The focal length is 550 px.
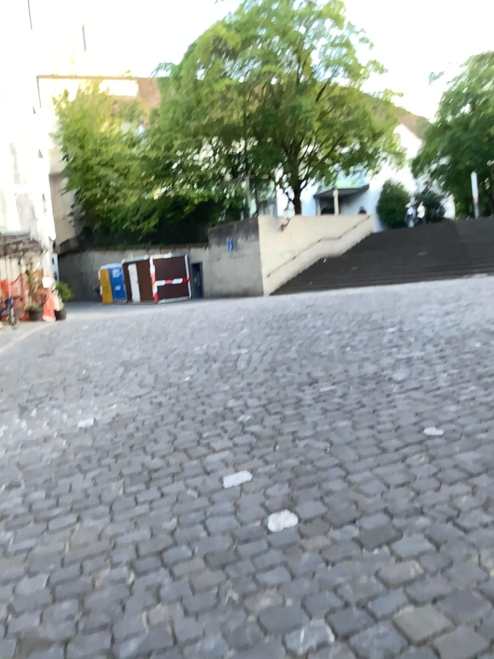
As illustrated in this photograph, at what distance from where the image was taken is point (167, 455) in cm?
362

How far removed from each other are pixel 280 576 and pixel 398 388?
8.92 feet

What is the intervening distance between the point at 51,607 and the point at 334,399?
284cm

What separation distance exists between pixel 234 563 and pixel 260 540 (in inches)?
7.4

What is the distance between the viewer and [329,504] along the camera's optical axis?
2646 mm

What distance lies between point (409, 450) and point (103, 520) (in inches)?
68.6

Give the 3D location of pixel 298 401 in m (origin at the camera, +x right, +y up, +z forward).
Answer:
(0.44, -0.66, 4.54)

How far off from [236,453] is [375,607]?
1703 millimetres

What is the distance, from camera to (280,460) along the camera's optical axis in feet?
10.8

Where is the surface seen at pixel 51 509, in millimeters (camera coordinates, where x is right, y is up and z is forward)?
(-1072, -1033, 3014)

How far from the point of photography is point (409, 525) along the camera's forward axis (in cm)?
236

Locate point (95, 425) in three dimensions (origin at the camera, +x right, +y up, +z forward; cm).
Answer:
(-130, -89, 473)

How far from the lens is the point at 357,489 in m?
2.77

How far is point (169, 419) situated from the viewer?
4.46 meters

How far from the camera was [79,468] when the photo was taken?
3625 millimetres

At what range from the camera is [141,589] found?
2.17 meters

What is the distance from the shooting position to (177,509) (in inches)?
111
